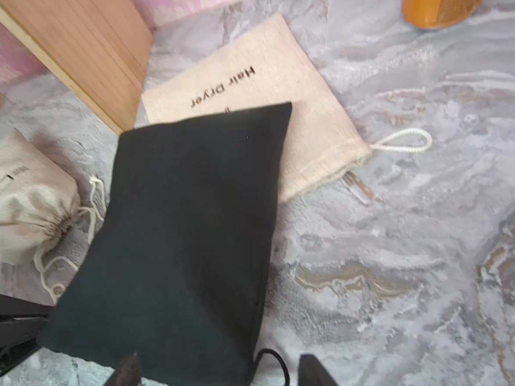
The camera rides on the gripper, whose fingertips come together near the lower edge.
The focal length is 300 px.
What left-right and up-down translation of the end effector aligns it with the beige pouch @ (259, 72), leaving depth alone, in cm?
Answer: 5.1 right / 6.2 up
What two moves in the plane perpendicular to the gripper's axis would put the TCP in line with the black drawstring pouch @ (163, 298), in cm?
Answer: 4.0 left / 7.0 down
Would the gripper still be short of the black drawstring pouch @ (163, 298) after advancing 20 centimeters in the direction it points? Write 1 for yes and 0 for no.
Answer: 0
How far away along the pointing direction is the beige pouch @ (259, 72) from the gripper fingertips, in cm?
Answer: 32.7
